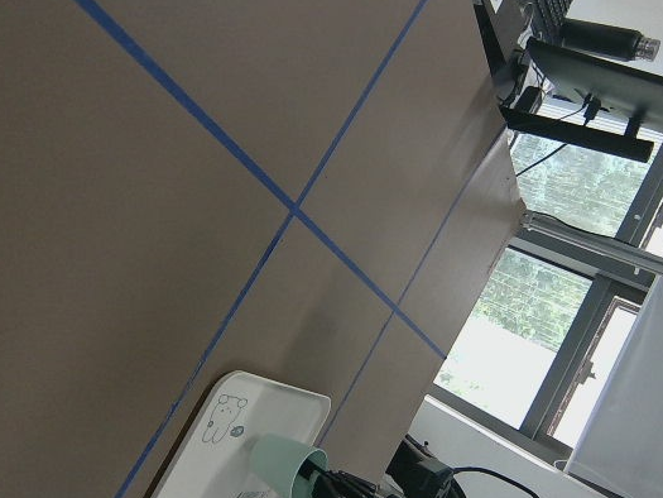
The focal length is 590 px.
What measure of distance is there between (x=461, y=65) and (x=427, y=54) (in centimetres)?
10.6

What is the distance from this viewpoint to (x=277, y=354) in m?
0.77

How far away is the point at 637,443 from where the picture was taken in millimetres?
2299

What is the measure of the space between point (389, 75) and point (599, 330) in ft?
7.51

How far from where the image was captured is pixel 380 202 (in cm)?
83.3

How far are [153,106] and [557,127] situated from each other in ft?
2.99

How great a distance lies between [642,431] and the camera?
2.30 m

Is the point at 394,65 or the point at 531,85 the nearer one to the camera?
the point at 394,65

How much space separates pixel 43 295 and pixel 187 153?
168mm

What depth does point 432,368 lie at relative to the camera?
1.29 metres

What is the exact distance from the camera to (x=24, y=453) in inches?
19.84

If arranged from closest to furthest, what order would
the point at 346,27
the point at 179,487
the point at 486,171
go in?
1. the point at 346,27
2. the point at 179,487
3. the point at 486,171

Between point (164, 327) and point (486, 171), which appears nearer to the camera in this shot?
point (164, 327)

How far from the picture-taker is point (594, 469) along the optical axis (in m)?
2.34

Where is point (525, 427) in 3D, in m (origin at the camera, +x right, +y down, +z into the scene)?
(0.867, 0.798, 2.616)

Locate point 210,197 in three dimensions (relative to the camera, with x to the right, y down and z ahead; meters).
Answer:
(-0.117, -0.049, 0.564)

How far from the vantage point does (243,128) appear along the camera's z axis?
1.850ft

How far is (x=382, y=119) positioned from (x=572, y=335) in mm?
2231

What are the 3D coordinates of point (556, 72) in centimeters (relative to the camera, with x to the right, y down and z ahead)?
(39.7, -31.1, 103.8)

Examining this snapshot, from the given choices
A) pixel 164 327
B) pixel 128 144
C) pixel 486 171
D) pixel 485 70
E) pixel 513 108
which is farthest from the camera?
pixel 513 108

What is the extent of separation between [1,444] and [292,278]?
1.171 feet

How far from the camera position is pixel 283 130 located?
61.0 cm

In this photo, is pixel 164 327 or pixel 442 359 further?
pixel 442 359
